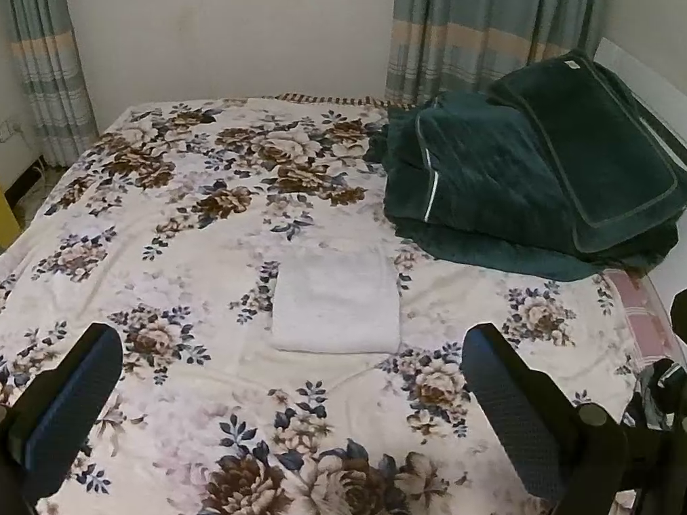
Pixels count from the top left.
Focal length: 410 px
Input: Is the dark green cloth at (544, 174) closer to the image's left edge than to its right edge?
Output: No.
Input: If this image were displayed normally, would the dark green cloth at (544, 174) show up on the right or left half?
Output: Right.
